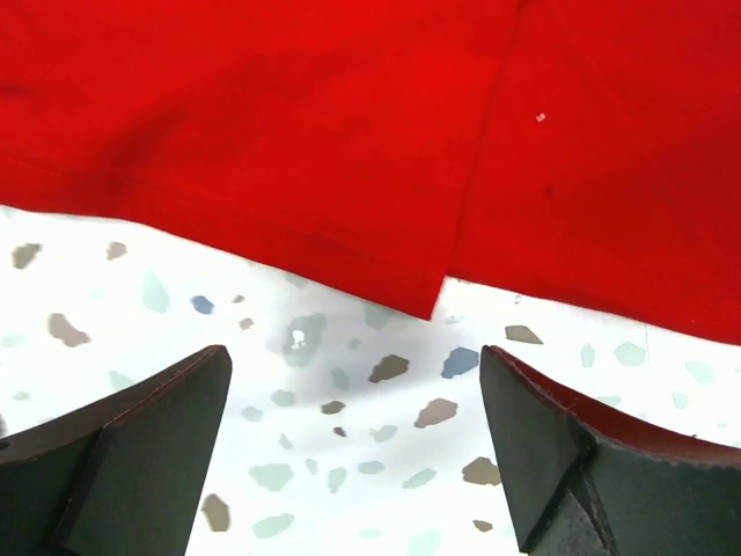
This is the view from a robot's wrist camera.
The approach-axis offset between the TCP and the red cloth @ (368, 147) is 3 in.
